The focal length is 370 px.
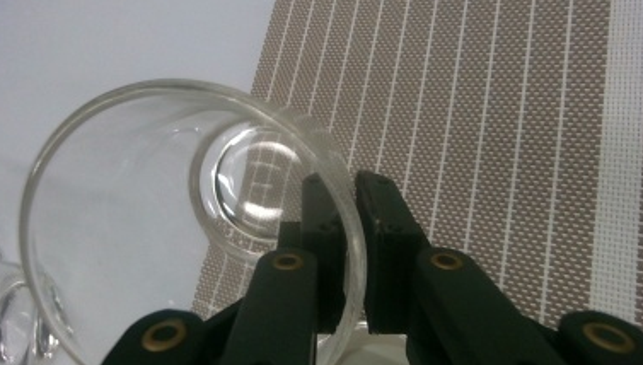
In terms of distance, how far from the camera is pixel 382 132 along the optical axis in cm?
16.0

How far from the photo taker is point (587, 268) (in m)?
0.12

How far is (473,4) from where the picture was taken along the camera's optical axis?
15.9 centimetres

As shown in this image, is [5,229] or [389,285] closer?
[389,285]

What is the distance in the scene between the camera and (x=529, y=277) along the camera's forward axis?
0.13m

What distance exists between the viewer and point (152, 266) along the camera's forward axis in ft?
0.62

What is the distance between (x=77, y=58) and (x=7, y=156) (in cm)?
9.2

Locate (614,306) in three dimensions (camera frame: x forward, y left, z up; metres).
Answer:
(0.116, -0.090, -0.038)

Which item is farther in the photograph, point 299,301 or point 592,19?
point 592,19

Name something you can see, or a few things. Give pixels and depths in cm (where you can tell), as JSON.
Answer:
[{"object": "clear glass", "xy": [188, 227]}, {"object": "striped placemat", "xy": [497, 99], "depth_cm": 14.5}]

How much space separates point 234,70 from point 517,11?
0.456ft

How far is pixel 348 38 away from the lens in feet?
0.59

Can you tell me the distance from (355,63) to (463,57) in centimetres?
4.7

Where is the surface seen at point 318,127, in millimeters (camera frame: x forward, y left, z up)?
(173, 2, 26)

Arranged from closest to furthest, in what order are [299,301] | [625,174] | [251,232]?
1. [299,301]
2. [625,174]
3. [251,232]

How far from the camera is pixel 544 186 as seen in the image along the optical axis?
0.432 feet

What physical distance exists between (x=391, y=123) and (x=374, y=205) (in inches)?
3.09

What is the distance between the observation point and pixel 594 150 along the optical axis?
12.9 cm
